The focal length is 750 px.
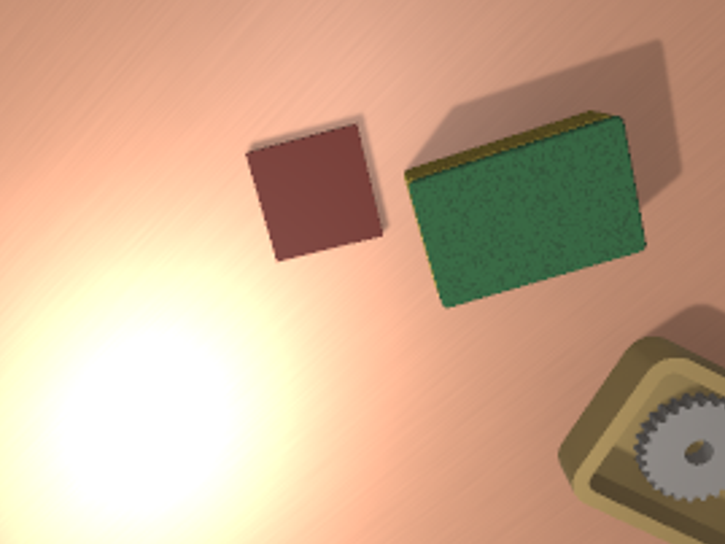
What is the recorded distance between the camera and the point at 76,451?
39.4 cm

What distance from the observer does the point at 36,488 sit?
400mm

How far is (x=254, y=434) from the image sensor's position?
0.392m

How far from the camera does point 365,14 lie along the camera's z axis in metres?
0.341

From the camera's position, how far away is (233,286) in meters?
0.371

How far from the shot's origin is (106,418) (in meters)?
0.389

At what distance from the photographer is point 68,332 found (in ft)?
1.236
